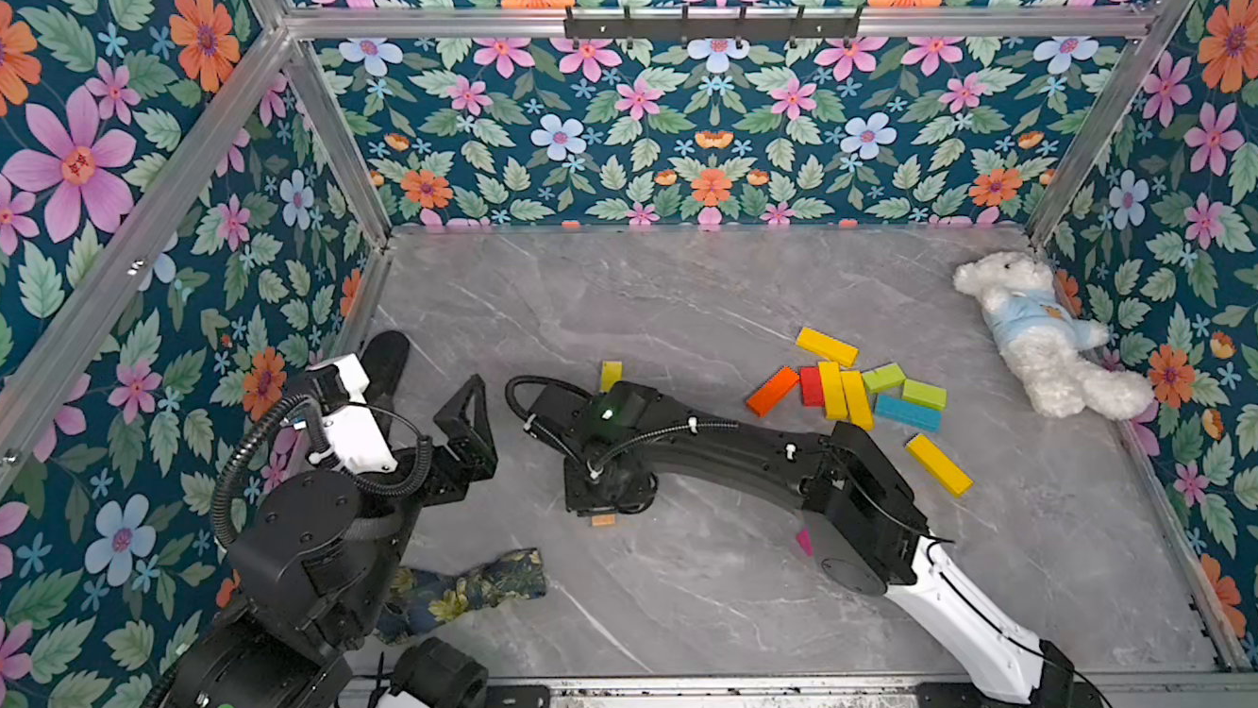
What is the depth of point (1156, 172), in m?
0.980
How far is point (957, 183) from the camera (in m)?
1.197
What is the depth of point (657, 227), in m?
1.265
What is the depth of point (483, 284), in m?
1.151
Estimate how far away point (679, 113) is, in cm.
108.9
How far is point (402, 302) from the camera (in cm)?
113.3
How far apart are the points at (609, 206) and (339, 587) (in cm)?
87.1
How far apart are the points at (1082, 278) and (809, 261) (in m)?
0.453
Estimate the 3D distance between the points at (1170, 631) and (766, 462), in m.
0.610
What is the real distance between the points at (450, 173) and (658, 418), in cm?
70.7
